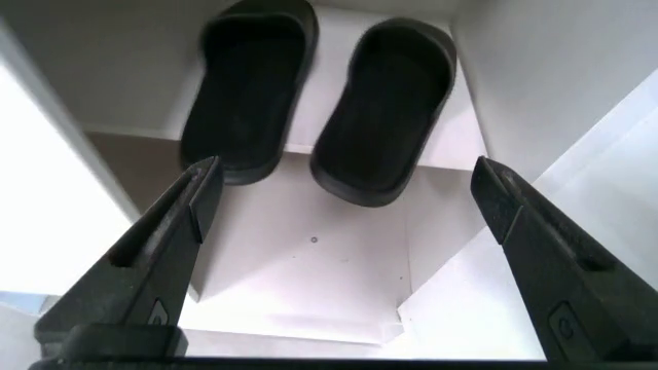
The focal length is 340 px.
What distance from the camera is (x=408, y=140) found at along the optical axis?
0.790 ft

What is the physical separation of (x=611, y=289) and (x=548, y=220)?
0.078 ft

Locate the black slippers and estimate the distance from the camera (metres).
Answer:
(379,118), 0.247 metres

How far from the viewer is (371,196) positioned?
22.2cm

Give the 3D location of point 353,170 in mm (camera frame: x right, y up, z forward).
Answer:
(17, 9, 226)

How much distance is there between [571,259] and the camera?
8.2cm

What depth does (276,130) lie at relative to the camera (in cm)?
23.8

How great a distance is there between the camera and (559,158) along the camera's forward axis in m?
0.196

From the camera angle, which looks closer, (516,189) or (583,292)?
(583,292)

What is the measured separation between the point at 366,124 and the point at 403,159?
0.037 meters

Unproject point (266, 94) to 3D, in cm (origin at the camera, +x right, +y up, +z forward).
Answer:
(-4.6, 6.8, 25.3)

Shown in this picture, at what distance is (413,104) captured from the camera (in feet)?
0.842

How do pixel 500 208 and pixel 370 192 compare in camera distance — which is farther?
pixel 370 192

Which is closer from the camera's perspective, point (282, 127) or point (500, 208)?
point (500, 208)

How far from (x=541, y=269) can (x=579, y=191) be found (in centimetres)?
13.2

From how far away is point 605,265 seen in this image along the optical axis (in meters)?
0.080

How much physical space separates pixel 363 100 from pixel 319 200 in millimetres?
321

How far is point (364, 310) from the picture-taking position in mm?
490
